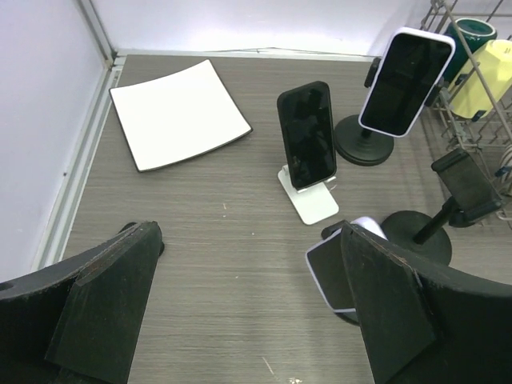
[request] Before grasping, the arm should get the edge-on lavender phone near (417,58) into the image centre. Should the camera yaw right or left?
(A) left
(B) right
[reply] B
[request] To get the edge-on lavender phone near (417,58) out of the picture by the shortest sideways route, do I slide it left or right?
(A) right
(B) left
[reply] A
